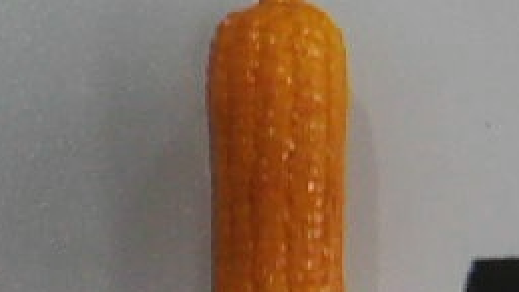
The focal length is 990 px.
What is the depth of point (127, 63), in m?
0.340
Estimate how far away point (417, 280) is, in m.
0.318
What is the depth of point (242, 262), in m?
0.283
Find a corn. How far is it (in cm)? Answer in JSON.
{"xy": [276, 71], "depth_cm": 29.0}
